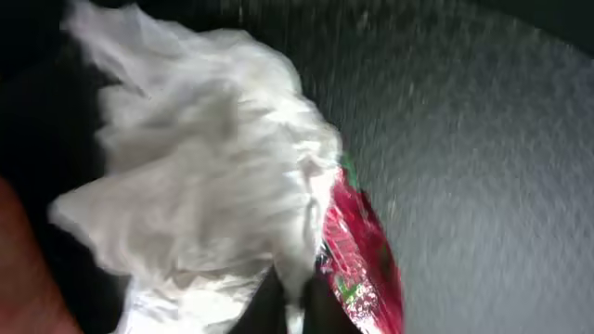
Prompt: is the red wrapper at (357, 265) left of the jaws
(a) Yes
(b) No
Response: b

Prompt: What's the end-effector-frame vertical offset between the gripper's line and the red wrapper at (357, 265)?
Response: Up by 0.001 meters.

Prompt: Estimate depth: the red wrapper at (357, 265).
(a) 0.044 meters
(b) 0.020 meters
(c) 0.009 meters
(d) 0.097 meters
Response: d

